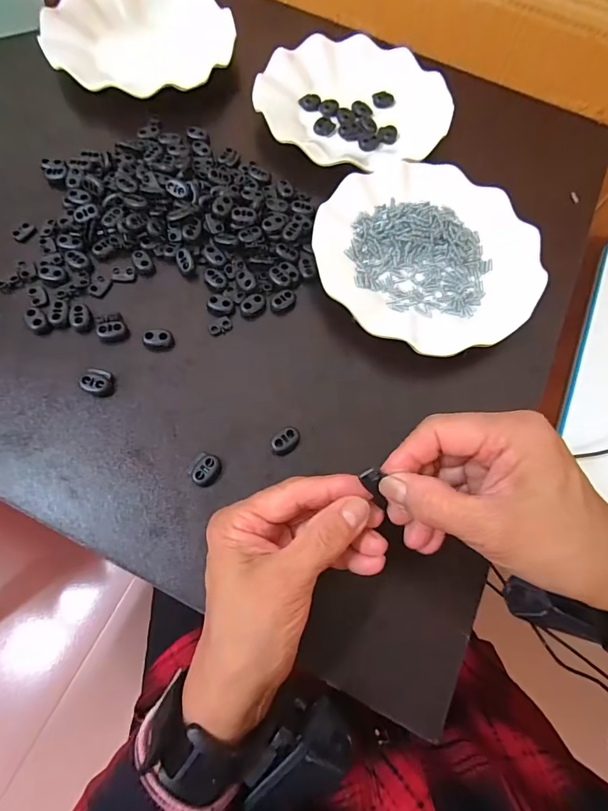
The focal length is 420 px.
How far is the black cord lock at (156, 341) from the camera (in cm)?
31.3
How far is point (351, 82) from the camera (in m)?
0.400
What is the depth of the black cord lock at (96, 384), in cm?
29.7
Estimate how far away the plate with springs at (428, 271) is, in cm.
35.0
